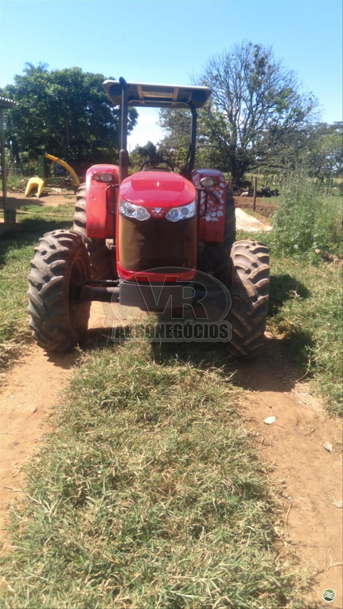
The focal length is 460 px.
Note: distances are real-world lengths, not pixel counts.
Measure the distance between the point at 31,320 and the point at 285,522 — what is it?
2.59 m

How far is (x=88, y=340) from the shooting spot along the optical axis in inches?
173

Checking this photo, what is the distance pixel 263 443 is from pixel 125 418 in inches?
37.3

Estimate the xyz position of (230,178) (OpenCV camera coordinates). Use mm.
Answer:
(2451, -5224, 18828)

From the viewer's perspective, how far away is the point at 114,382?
11.1ft

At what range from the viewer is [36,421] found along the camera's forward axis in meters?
3.19

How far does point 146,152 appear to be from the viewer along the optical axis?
13266 mm

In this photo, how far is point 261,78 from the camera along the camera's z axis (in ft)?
71.8

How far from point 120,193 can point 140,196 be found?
22 cm

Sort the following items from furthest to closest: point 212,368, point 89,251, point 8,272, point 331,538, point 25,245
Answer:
point 25,245, point 8,272, point 89,251, point 212,368, point 331,538

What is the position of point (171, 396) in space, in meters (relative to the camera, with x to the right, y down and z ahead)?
(0.00, 0.66, 3.28)

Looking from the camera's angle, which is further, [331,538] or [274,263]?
[274,263]

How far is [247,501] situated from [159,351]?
1.74m

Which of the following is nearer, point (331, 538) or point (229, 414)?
point (331, 538)

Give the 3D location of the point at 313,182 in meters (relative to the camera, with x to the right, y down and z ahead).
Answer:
(3.05, -2.61, 9.77)

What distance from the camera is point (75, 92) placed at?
22188 millimetres

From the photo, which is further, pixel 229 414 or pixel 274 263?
pixel 274 263

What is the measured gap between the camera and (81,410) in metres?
3.11

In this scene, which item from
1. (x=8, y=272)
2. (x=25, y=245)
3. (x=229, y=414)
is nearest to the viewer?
(x=229, y=414)

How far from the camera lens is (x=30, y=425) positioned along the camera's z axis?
315 centimetres

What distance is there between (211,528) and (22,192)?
17.0 m

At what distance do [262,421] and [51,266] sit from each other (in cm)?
210

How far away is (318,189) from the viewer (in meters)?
9.58
